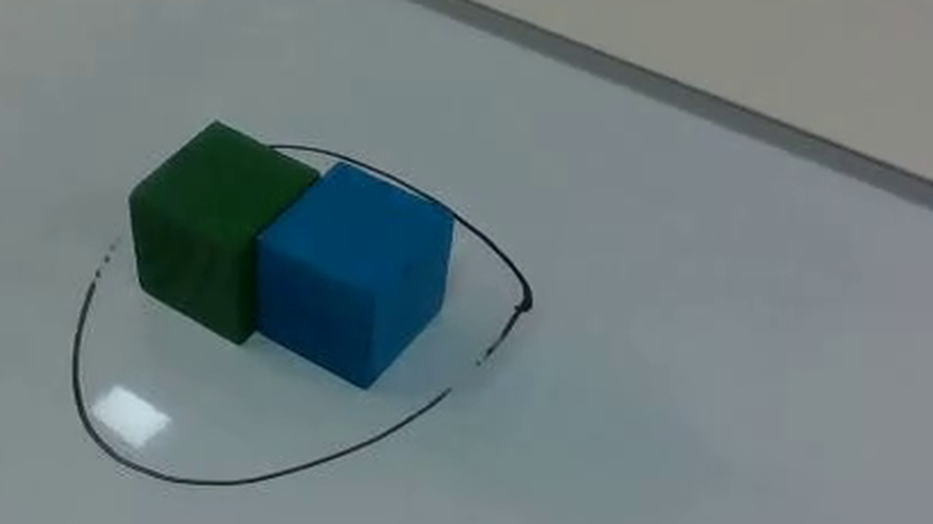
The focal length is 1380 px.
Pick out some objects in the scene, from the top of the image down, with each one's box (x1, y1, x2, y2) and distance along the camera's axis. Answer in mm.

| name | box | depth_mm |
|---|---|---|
| green cube | [130, 123, 319, 344] | 476 |
| blue cube | [257, 164, 453, 387] | 459 |

